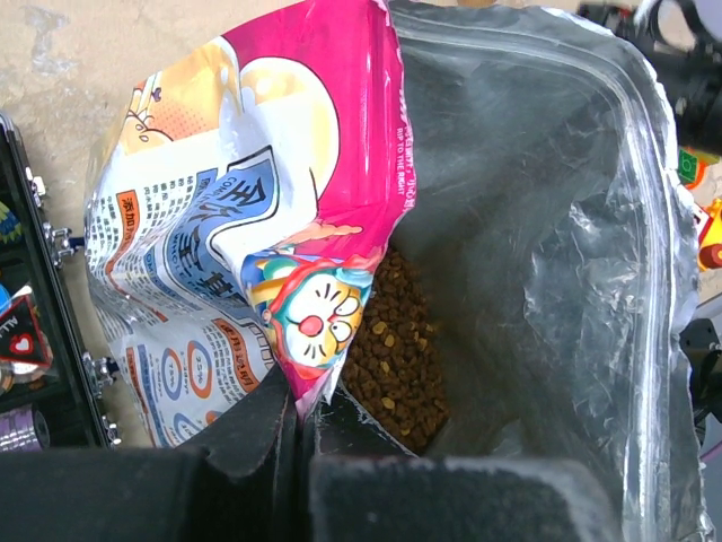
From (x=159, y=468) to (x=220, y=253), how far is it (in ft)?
0.306

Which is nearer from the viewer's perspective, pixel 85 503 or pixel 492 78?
pixel 85 503

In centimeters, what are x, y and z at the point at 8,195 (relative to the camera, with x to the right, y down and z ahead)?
(-24.7, -5.2, 32.3)

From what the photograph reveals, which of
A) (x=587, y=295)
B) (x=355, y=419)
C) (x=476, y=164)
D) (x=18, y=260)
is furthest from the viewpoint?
(x=18, y=260)

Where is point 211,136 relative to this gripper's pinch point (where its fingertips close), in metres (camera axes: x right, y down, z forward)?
(-0.030, -0.067, 0.000)

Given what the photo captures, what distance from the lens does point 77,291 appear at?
0.355m

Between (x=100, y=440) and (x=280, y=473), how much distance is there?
0.303 meters

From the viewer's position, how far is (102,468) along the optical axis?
0.032 meters

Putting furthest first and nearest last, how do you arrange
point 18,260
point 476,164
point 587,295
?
point 18,260 > point 476,164 > point 587,295

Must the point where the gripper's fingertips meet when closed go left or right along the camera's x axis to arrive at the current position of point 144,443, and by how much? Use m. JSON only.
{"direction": "left", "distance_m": 0.150}

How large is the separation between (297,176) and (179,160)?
0.057 metres

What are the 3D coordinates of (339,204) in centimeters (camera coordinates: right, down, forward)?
(-0.5, -1.6, 11.5)

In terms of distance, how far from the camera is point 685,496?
0.528 feet

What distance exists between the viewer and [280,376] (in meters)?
0.113

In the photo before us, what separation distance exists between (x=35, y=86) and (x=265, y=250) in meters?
0.368

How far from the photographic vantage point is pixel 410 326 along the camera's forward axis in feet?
1.160

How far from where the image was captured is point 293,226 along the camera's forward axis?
11.7 centimetres

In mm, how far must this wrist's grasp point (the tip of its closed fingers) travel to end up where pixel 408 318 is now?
213

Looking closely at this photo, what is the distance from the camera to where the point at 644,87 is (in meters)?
0.164

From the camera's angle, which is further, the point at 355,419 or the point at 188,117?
the point at 188,117

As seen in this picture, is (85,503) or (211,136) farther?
(211,136)

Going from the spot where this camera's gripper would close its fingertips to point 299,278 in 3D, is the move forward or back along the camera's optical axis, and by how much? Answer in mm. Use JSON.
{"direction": "back", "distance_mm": 45}

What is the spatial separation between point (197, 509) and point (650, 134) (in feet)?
0.601

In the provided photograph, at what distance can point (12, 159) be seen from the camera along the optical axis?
1.047ft

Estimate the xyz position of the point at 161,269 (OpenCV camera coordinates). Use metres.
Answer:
(-0.063, -0.001, 0.149)

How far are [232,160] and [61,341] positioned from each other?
252mm

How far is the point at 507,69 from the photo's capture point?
17.4cm
